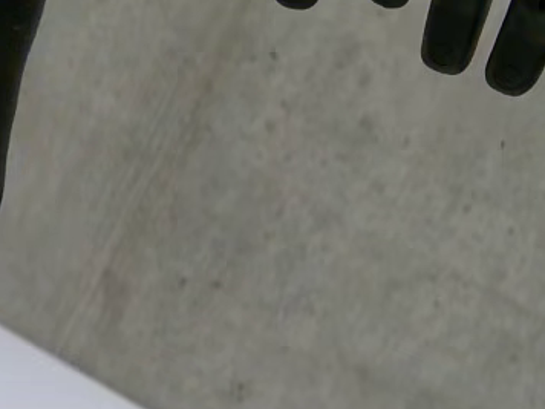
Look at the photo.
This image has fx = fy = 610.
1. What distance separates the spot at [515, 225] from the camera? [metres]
0.635 meters.
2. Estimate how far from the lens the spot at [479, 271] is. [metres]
0.639 meters.
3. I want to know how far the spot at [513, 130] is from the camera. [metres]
0.636 meters.
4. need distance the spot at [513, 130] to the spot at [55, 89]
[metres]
0.516 meters.
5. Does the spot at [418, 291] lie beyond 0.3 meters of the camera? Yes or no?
Yes.
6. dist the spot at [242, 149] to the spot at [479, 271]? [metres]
0.289 meters.
